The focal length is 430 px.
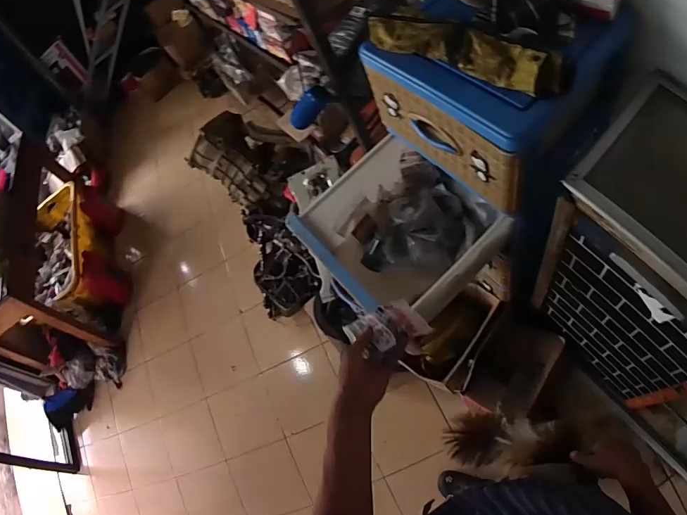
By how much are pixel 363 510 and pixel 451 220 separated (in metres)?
0.706

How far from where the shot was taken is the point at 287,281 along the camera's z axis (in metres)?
1.899

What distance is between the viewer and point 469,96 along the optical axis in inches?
26.05

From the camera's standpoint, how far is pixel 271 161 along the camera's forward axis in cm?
220.0

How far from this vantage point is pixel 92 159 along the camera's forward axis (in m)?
3.056

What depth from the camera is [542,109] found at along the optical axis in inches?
24.11

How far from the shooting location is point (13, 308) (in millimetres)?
1596

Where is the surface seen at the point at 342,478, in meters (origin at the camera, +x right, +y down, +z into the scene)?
(-0.003, 0.288, 0.510)

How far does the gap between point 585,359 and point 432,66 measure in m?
1.100

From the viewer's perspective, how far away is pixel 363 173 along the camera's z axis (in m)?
1.047

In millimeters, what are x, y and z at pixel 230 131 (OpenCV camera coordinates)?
(-571, -619, 2049)

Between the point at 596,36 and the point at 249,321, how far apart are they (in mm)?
1836

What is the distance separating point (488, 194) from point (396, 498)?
126.1cm

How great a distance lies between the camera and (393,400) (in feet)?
5.055

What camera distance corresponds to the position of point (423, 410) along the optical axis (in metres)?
1.530

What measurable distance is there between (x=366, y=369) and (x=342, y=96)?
0.908 metres

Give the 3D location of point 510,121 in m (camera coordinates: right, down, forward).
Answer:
(0.261, -0.208, 0.616)
